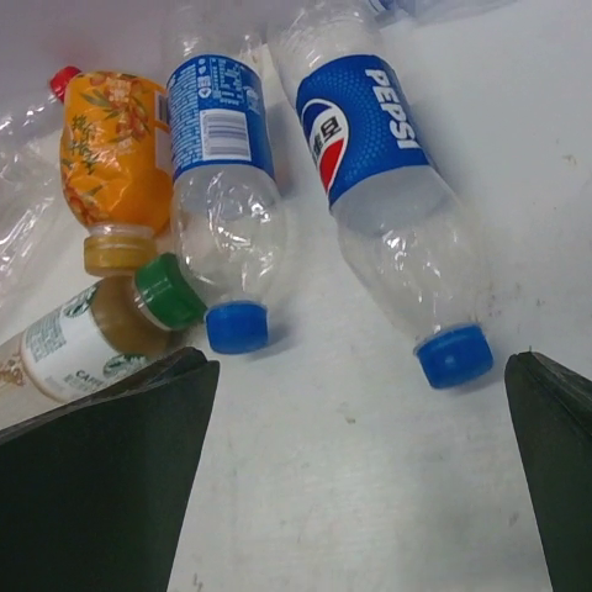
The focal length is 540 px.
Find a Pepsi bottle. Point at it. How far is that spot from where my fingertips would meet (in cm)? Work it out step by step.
Where the fingertips would meet: at (359, 361), depth ≈ 14.9 cm
Pepsi bottle: at (381, 185), depth ≈ 24.2 cm
Ahead = object depth − fingertip depth = 24.2 − 14.9 = 9.3 cm
Right of the fingertips ≈ 0.8 cm
Down from the fingertips ≈ -6.8 cm
Total distance = √(ahead² + right² + down²) = √(9.3² + 0.8² + (-6.8)²) = 11.5 cm
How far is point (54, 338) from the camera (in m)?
0.276
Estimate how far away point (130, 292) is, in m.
0.278
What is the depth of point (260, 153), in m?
0.297
